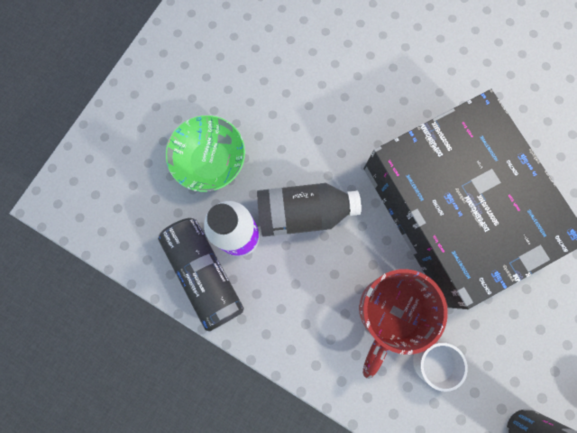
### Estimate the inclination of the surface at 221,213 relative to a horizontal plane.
~0 degrees.

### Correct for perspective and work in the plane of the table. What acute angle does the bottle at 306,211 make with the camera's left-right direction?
~6 degrees.

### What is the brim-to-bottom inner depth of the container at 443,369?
~0.032 meters.

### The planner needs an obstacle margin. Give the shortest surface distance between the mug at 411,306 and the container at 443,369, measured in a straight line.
~0.012 meters.

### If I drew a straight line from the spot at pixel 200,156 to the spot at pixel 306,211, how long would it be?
~0.173 meters.

